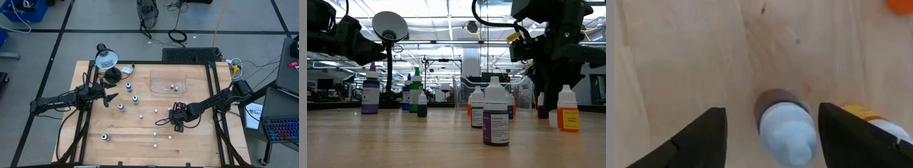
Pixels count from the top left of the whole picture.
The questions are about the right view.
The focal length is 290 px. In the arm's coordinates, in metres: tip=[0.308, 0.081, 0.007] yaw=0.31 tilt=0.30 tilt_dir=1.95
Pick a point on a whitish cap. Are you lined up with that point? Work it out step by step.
Whitish cap: at (786, 134)
Where the gripper would land: (773, 113)
Error right in the picture ≈ 0.003 m
Error up in the picture ≈ -0.002 m
Picture right, in the arm's axes = (cos(yaw), sin(yaw)) = (cos(0.31), sin(0.31)) = (0.952, 0.305)
Picture up, in the arm's axes = (-sin(yaw), cos(yaw)) = (-0.305, 0.952)
Move = error right · picture right + error up · picture up = 0.003 · (0.952, 0.305) + (-0.002) · (-0.305, 0.952) = (0.003, -0.001) m
Goal = tip + move = (0.308, 0.081) + (0.003, -0.001) = (0.311, 0.080) m
Distance to move = √(0.003² + (-0.001)²) = 0.003 m
Lined up (within 0.02 m)? 0.003 < 0.02, so yes
